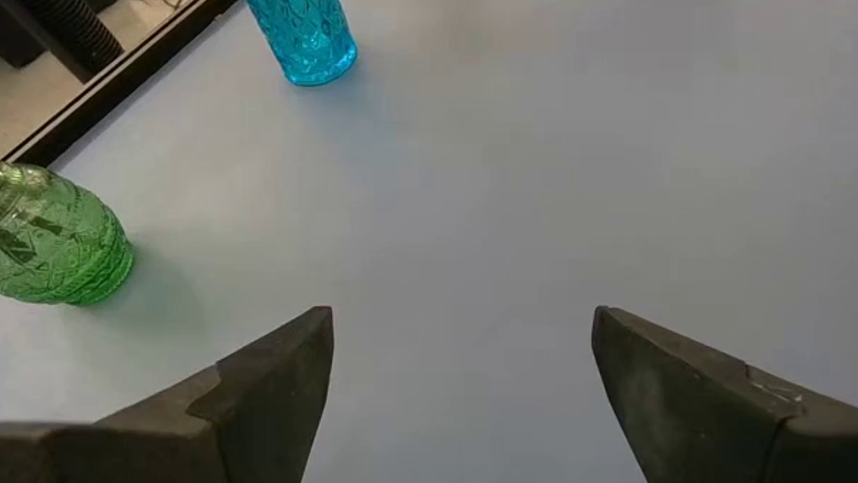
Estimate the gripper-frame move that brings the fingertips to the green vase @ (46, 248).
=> left by 21.4 cm, then down by 3.1 cm, then forward by 13.4 cm
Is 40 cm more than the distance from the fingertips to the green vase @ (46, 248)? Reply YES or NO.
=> YES
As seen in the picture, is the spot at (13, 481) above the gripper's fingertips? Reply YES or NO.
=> NO
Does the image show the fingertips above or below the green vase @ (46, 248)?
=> below
